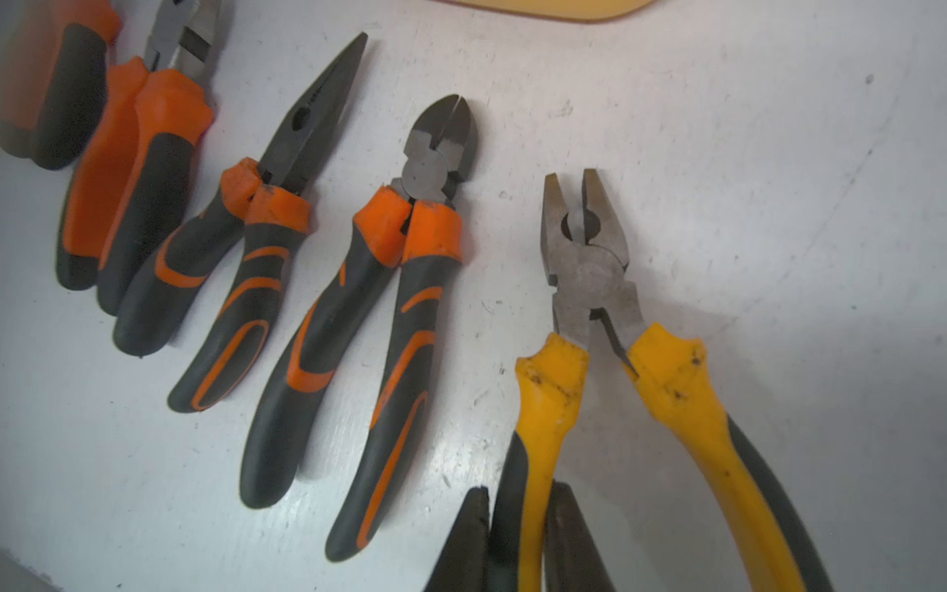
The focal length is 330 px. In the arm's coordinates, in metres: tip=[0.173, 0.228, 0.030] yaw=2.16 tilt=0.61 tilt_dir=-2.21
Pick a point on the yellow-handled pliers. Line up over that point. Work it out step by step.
Yellow-handled pliers: pixel (590, 286)
Spot straight below the gripper: (506, 497)
Offset right in the image ≈ 0.025 m
Offset up in the image ≈ 0.057 m
Image right, in the arm's axes = (cos(yaw), sin(yaw)) = (cos(2.16), sin(2.16)) = (-0.556, 0.831)
Image up, in the arm's axes = (-sin(yaw), cos(yaw)) = (-0.831, -0.556)
Move = offset right × image right + offset up × image up = 0.025 × (-0.556, 0.831) + 0.057 × (-0.831, -0.556) = (-0.061, -0.011) m
Goal = tip + move = (0.173, 0.228) + (-0.061, -0.011) = (0.112, 0.217) m
Distance to move = √((-0.061)² + (-0.011)²) = 0.062 m
Lined up before the move (within 0.02 m)? 0.062 ≥ 0.02, so no
